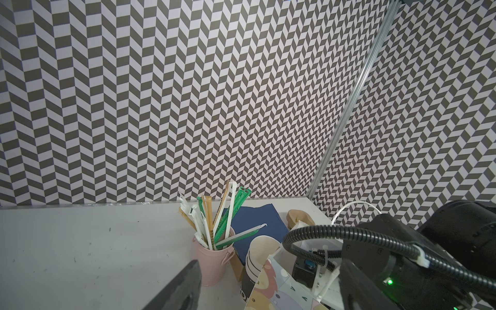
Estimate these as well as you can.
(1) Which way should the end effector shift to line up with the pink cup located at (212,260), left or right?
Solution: left
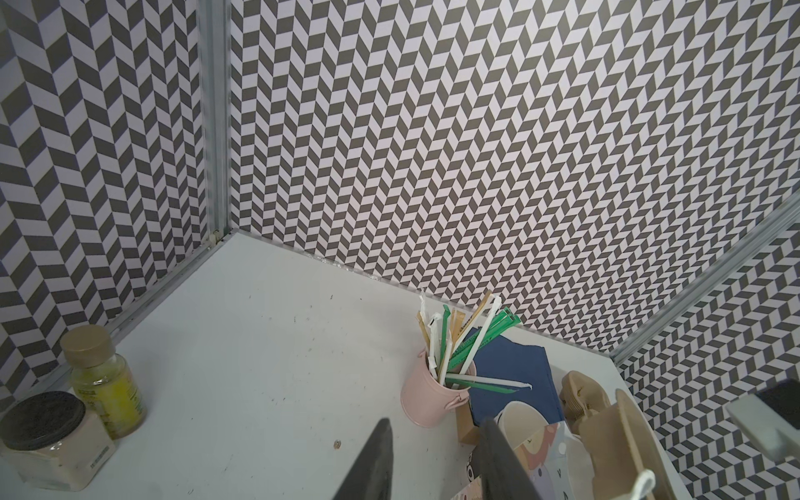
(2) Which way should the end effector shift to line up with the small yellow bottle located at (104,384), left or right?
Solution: left
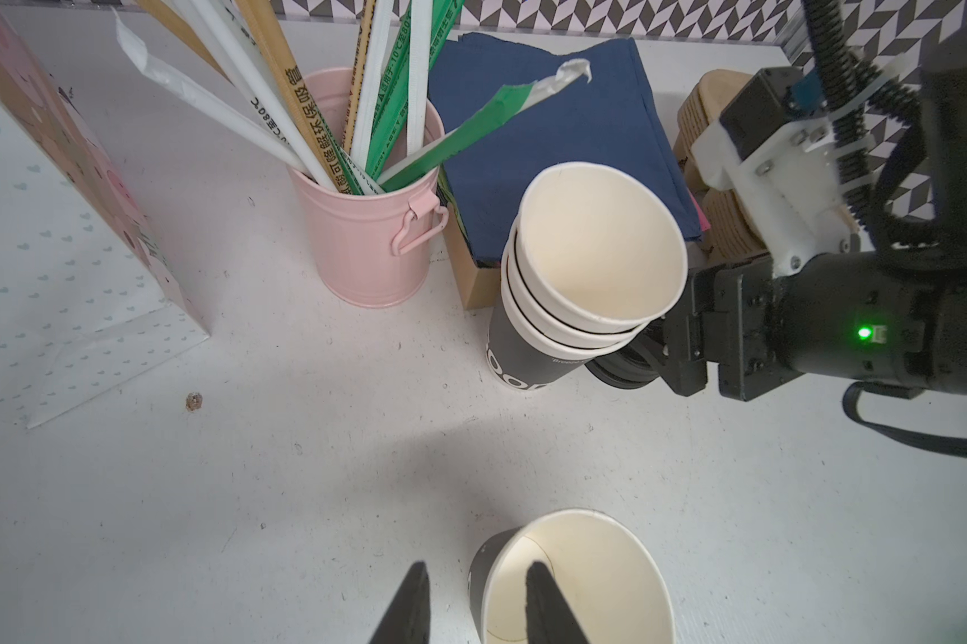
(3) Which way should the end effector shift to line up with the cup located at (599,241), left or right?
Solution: right
